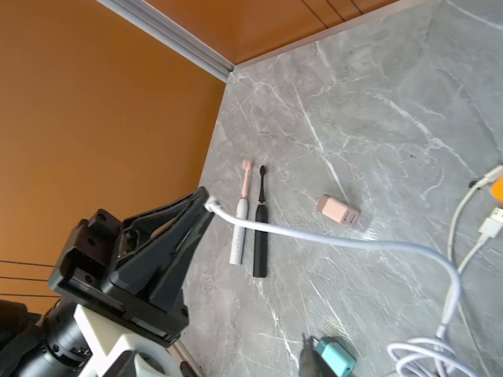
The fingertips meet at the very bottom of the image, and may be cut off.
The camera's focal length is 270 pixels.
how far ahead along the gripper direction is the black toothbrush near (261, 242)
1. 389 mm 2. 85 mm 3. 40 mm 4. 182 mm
1
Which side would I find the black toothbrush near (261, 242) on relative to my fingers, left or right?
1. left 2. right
2
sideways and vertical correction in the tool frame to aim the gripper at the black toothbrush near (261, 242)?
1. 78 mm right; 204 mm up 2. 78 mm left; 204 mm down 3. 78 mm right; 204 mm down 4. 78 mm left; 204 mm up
3
